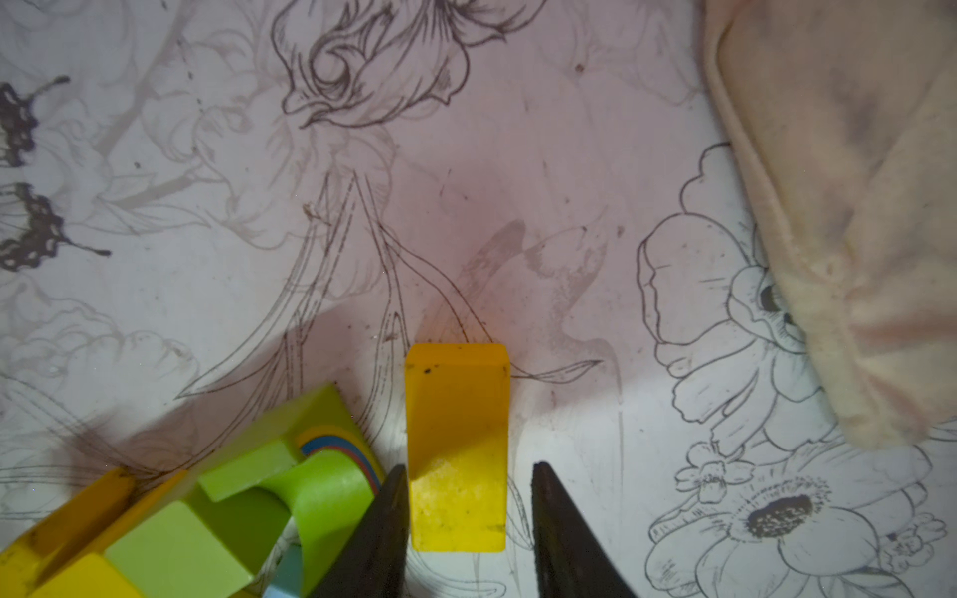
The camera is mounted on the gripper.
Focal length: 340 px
[request] For alignment with the cloth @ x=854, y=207, is a left correction of the hand required? (Y/N)
[reply] N.
[request] In which direction and by how much should the end effector translate sideways to align with the small yellow block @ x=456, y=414 in centimetres? Just the number. Use signs: + is left.
[reply] 0.4
[request] Teleop check: in the wrist view, should I jog up or down to line up with the small yellow block, and how far in centimetres? Just the number. Positive means up.
[reply] 2.0
[request] In the wrist image, what vertical offset does the cloth have from the end effector's pointing axis in centimetres? Just the number. Positive means up.
[reply] 6.7
[request] How far forward must the end effector still travel before its fingertips draw even with the cloth in centimetres? Just the number.
[reply] 2.7
[request] The small yellow block: how far in front of the fingers, along the direction the hand points in centimetres? Just the number.
[reply] 0.5
